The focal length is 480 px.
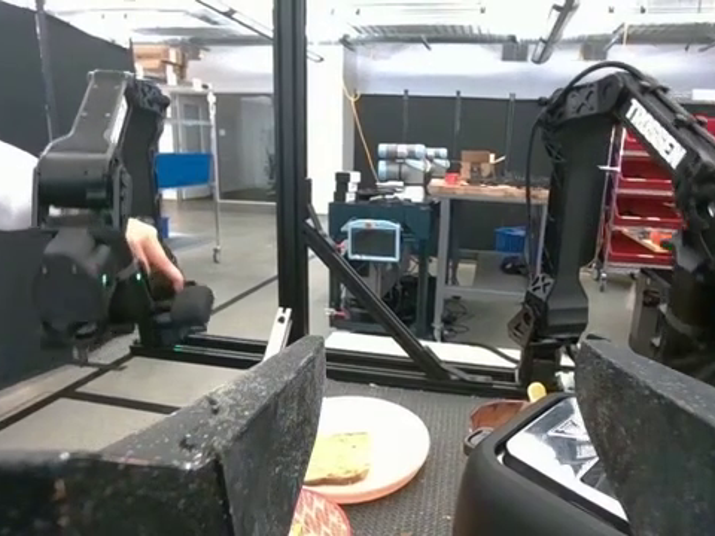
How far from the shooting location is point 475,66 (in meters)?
4.261

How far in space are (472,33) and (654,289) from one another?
2.796m

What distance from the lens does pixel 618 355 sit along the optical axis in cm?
8.6

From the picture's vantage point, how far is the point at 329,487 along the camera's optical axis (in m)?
0.455

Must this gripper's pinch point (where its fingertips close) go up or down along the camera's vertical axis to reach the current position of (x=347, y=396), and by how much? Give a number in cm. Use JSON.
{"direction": "down", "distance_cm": 15.0}

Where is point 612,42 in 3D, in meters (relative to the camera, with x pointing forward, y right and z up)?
(3.883, 2.170, 1.918)

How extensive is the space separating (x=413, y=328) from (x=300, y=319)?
208.9 cm

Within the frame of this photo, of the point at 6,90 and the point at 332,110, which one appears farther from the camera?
the point at 332,110

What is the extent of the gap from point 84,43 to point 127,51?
318 millimetres

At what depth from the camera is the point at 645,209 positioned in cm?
343.1

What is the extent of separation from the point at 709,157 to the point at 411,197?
87.59 inches

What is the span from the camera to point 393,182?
8.609ft

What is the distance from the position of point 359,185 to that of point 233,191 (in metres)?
2.217

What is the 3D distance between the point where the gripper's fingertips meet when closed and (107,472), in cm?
7.8

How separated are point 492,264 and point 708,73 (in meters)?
2.668

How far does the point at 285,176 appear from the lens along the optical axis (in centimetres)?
64.0

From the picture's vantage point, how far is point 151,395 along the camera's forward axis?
2189mm

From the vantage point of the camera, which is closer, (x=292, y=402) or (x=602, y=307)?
(x=292, y=402)

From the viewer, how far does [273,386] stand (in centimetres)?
7.8

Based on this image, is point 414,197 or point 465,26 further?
point 465,26

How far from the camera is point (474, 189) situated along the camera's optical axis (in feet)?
8.348

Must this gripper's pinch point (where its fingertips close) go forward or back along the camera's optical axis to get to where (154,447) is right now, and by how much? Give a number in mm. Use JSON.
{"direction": "back", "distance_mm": 47}

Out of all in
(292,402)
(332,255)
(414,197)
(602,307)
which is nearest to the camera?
(292,402)

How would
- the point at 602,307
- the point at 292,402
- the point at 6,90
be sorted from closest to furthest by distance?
the point at 292,402, the point at 6,90, the point at 602,307

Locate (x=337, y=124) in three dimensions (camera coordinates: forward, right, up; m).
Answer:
(4.298, -0.169, 1.274)

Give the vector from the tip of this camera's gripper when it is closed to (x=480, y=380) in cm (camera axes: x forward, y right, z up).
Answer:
(53.2, 14.8, -13.4)

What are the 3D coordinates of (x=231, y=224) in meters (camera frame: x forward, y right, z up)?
(4.653, -1.176, 0.413)
